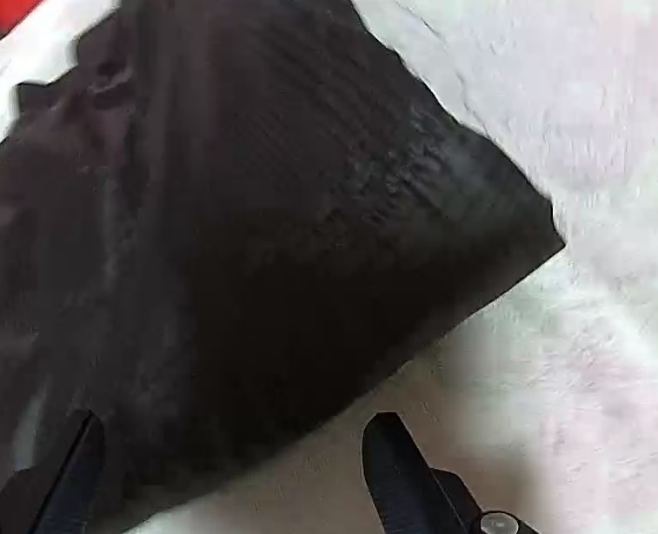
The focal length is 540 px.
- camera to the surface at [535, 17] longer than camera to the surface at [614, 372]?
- yes
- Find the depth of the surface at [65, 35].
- 474 millimetres
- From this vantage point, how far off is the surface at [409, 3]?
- 240 millimetres
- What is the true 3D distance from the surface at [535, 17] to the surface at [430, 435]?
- 175 millimetres
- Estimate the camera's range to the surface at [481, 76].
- 206 millimetres
